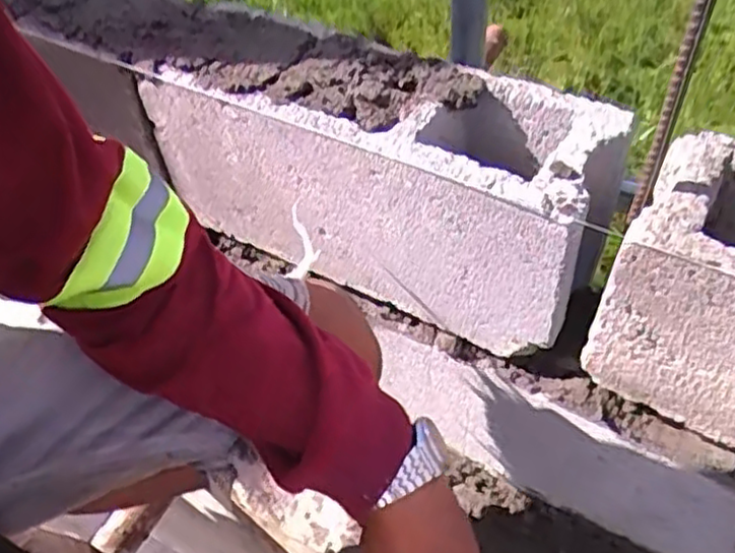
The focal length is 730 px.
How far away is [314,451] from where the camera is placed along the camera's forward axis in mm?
429

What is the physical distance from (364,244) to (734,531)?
0.408m

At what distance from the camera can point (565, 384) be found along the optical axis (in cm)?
63.3

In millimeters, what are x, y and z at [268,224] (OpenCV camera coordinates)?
(-94, -50, 695)

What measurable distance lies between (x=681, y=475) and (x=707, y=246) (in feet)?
0.864

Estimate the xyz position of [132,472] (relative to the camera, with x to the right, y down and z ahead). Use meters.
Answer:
(-0.156, 0.130, 0.484)

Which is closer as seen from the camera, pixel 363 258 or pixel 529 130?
pixel 529 130

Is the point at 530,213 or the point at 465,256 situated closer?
the point at 530,213

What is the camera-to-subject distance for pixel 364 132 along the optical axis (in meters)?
0.538

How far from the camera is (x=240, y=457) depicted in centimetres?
48.2

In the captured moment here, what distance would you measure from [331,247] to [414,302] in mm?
90

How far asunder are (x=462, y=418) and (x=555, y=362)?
0.527 ft

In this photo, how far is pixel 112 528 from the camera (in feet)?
2.576

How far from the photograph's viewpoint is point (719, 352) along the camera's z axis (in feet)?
1.622

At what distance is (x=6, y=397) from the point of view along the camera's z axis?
1.529 ft

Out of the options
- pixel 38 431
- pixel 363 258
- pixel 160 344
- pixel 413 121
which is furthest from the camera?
pixel 363 258

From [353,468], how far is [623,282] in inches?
8.75

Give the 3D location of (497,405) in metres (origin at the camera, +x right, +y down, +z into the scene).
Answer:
(0.126, 0.124, 0.702)

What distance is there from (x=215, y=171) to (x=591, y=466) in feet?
1.470

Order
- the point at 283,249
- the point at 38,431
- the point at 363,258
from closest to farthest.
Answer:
the point at 38,431, the point at 363,258, the point at 283,249

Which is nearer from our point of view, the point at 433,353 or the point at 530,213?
the point at 530,213

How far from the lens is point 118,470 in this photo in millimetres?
480

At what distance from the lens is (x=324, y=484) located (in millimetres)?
434
